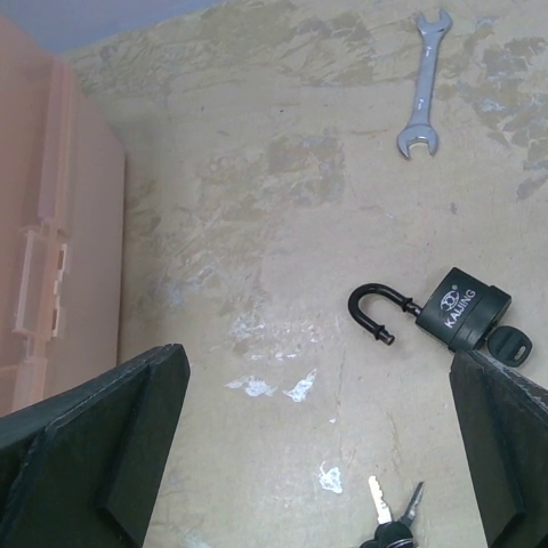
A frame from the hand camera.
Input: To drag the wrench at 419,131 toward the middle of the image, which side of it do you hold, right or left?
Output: left
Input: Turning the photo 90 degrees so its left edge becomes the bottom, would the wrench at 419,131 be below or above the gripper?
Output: above
